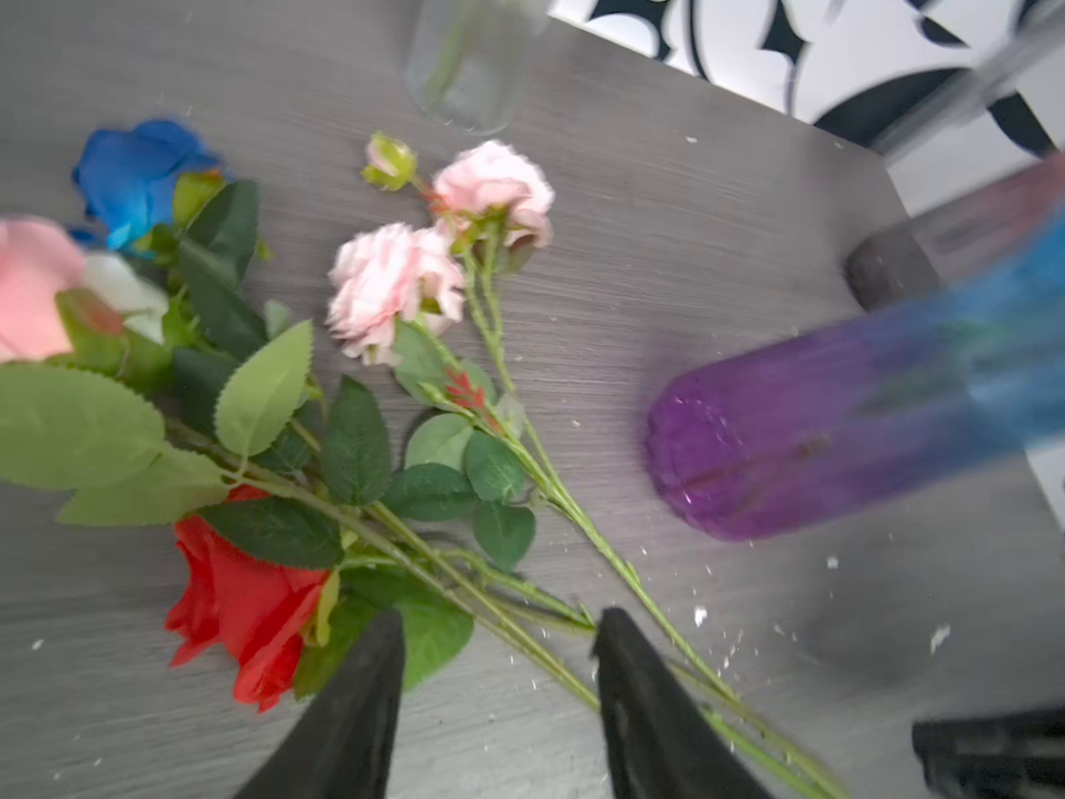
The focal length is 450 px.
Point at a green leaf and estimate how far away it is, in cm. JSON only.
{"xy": [42, 425], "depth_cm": 13.1}
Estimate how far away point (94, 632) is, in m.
0.17
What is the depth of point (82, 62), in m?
0.25
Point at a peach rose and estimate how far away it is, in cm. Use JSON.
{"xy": [397, 275], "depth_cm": 21.7}
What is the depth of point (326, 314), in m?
0.25
